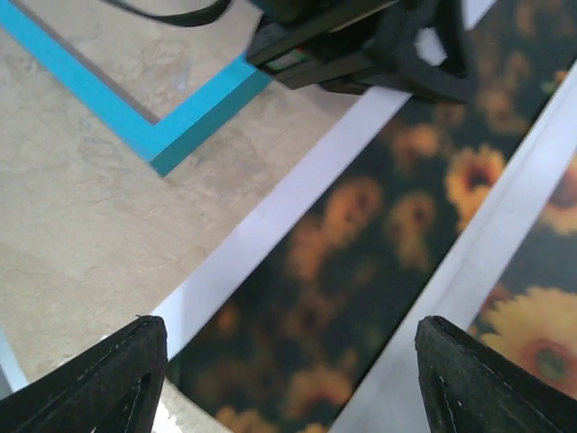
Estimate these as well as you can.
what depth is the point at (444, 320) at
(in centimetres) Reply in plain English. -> It's roughly 9.0 centimeters from the lens.
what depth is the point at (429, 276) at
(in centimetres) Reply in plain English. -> It's roughly 18.4 centimeters from the lens.
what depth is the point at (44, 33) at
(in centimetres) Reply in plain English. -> It's roughly 27.4 centimeters from the lens.
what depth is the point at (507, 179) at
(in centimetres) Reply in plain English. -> It's roughly 20.1 centimeters from the lens.
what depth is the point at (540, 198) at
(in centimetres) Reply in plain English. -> It's roughly 19.6 centimeters from the lens.
